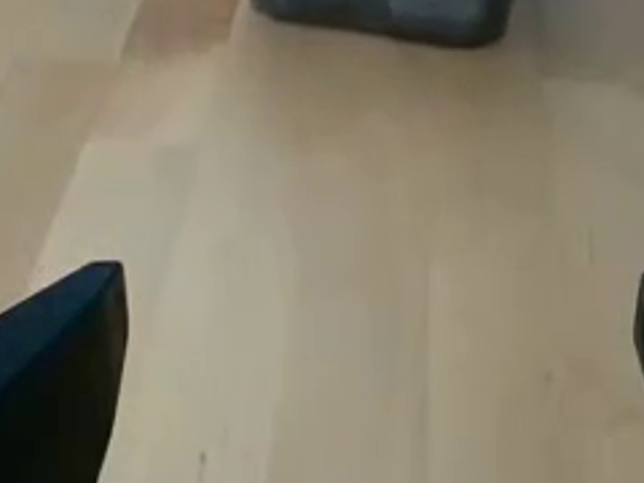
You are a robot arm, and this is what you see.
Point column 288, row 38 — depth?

About 39.8 centimeters from the camera.

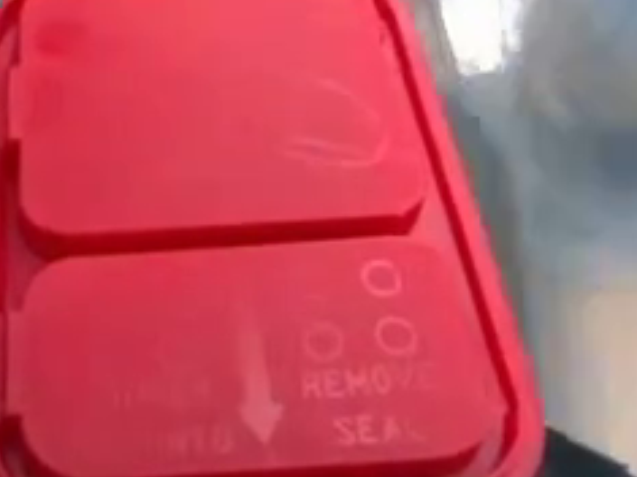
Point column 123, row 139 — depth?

About 8.3 centimeters from the camera.

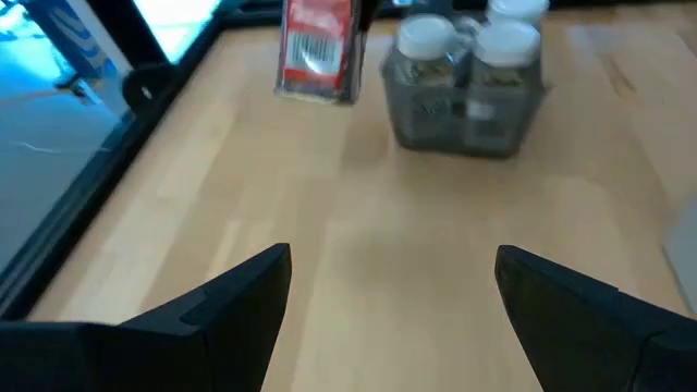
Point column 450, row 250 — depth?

About 28.2 centimeters from the camera.

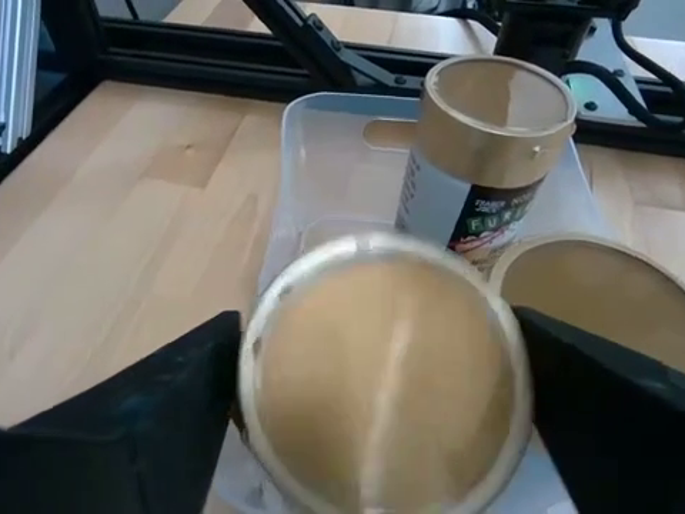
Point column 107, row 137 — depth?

About 34.6 centimeters from the camera.

